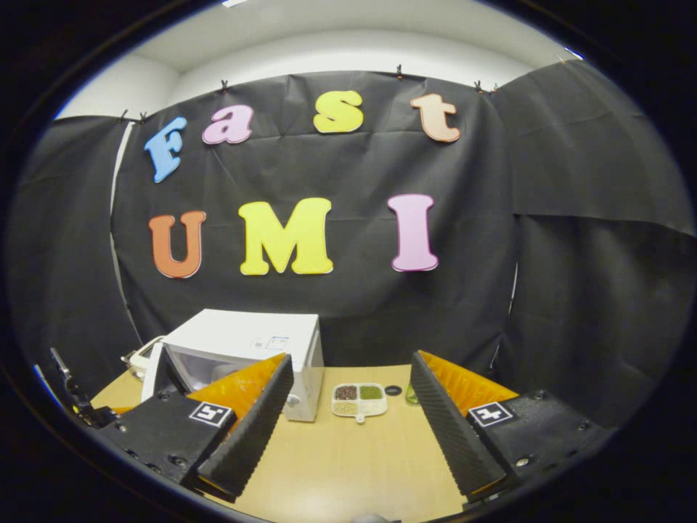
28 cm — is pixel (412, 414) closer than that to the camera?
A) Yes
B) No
B)
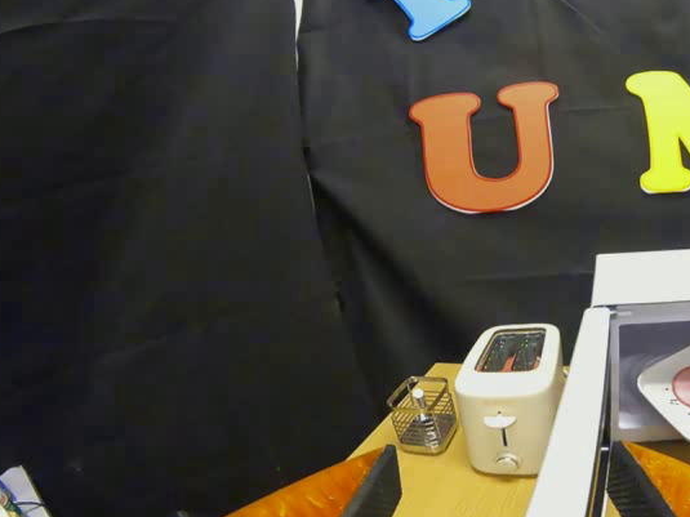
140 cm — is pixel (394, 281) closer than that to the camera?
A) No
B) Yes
B)
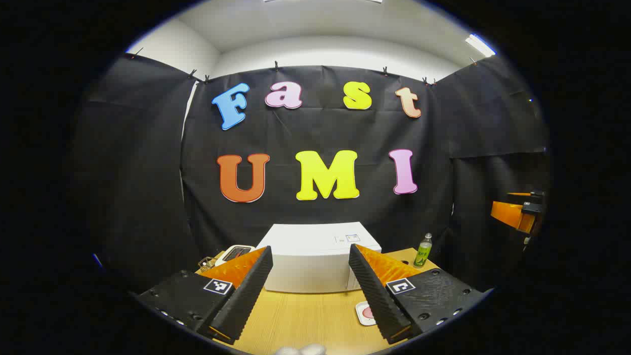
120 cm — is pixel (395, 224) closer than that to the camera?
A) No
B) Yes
B)
